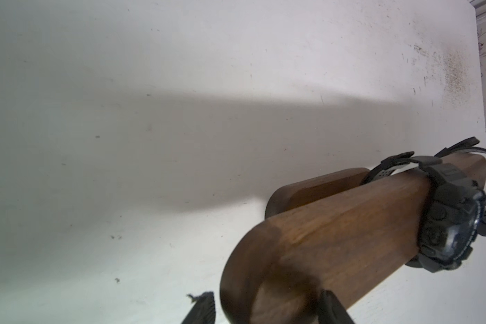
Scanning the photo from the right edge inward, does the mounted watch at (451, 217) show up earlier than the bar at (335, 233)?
yes
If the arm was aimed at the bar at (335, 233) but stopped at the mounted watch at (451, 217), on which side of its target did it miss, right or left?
right
